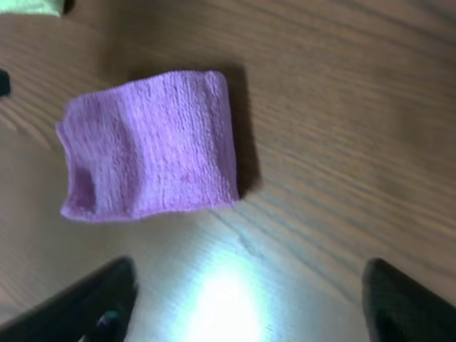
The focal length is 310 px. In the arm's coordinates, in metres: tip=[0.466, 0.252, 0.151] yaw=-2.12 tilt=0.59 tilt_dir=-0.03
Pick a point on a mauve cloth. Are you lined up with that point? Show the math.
Mauve cloth: pixel (145, 133)
Where the gripper would land: (311, 229)
Error right in the picture ~ -0.123 m
Error up in the picture ~ 0.075 m
Picture right, in the arm's axes = (cos(yaw), sin(yaw)) = (cos(-2.12), sin(-2.12)) = (-0.522, -0.853)
Picture up, in the arm's axes = (-sin(yaw), cos(yaw)) = (0.853, -0.522)
Move = error right * picture right + error up * picture up = -0.123 * (-0.522, -0.853) + 0.075 * (0.853, -0.522) = (0.128, 0.066) m
Target = tip + move = (0.466, 0.252) + (0.128, 0.066) = (0.594, 0.318) m
Length of the move = sqrt(0.128**2 + 0.066**2) = 0.144 m
Lined up (within 0.02 m)? 0.144 >= 0.02, so no
